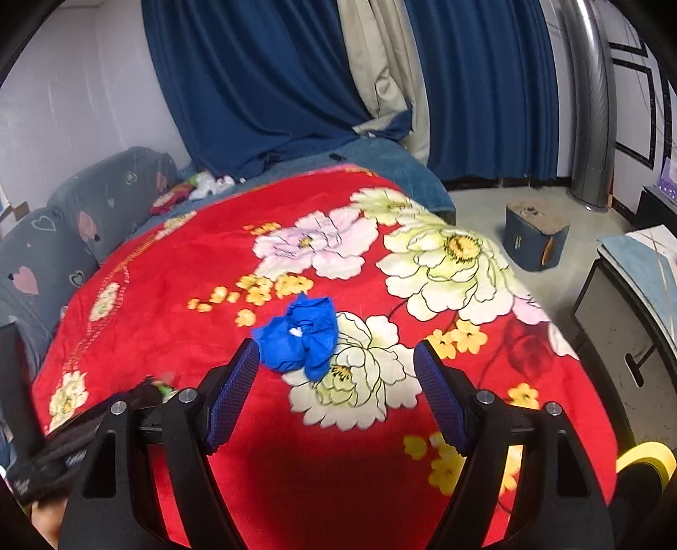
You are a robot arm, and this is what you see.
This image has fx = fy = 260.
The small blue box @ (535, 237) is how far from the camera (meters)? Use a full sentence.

From where the picture was taken, the small blue box @ (535, 237) is about 0.840 meters away.

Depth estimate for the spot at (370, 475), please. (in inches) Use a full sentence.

The spot at (370, 475) lies at roughly 4.9 inches from the camera.

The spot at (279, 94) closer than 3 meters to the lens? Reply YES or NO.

YES

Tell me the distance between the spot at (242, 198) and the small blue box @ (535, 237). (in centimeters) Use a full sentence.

The distance from the spot at (242, 198) to the small blue box @ (535, 237) is 108.4 centimeters.

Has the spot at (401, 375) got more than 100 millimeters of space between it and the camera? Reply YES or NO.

YES

